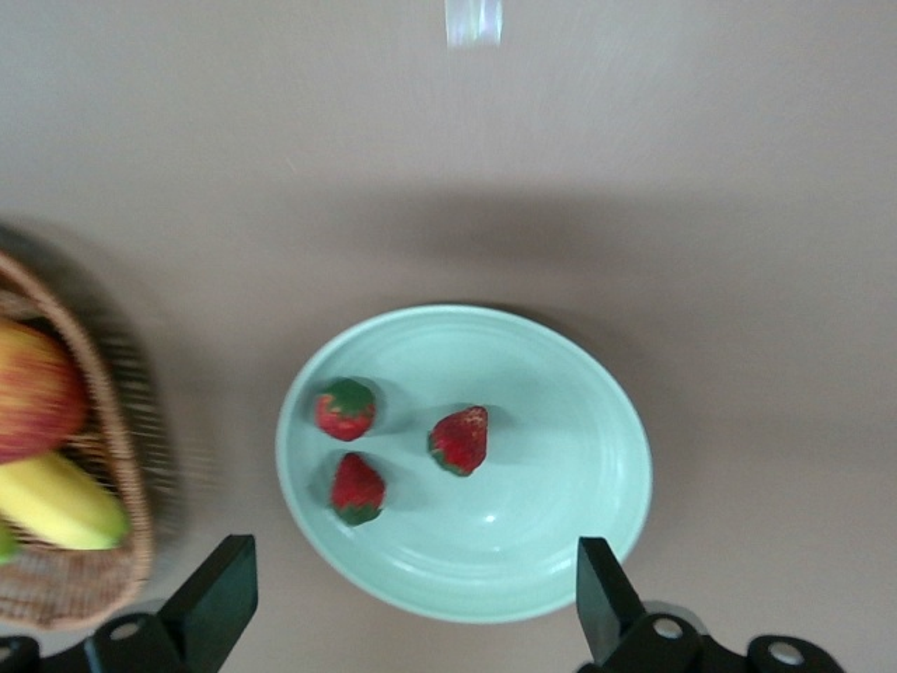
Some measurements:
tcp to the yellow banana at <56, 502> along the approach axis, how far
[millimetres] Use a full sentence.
Depth-wise, along the approach, the yellow banana at <56, 502> lies in front of the fingers by 139 mm.

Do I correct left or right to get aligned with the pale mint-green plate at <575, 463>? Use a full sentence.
In the photo, the pale mint-green plate at <575, 463> is found to the right of the gripper.

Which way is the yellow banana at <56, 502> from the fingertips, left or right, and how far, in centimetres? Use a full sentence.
To line the gripper up with the yellow banana at <56, 502>, it needs to move 21.6 cm left.

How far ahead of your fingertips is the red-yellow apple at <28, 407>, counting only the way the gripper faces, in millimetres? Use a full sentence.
Along the gripper's pointing direction, the red-yellow apple at <28, 407> lies ahead of the fingertips by 106 mm.

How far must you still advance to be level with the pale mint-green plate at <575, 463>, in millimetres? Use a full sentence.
Along the tool axis, the pale mint-green plate at <575, 463> sits beyond the tool tip by 133 mm.

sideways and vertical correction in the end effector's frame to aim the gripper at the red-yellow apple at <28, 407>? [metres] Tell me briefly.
The gripper should go 0.202 m left and 0.021 m up.

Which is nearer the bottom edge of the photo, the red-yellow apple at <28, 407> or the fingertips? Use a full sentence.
The fingertips are nearer the bottom of the photo than the red-yellow apple at <28, 407>.

